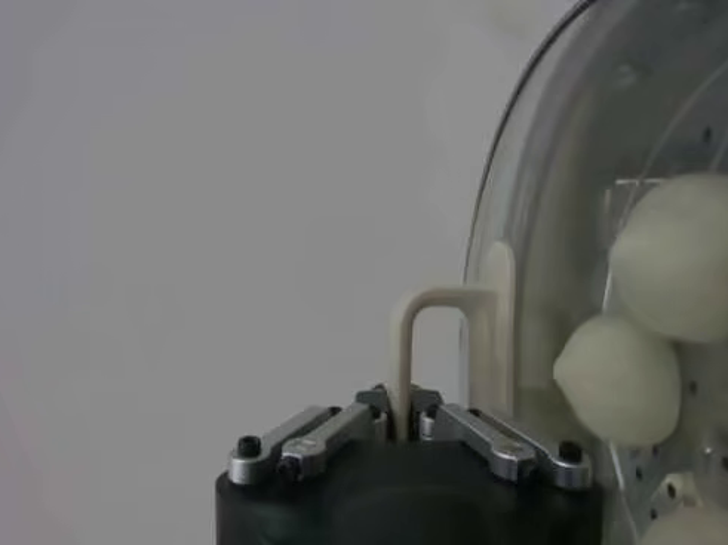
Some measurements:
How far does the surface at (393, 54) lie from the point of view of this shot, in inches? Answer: 21.0
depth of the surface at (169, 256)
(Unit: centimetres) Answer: 53.1
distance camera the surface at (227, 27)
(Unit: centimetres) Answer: 53.2
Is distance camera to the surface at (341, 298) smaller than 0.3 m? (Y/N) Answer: N
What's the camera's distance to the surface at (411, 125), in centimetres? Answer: 53.2
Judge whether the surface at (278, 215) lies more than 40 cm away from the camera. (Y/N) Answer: Y
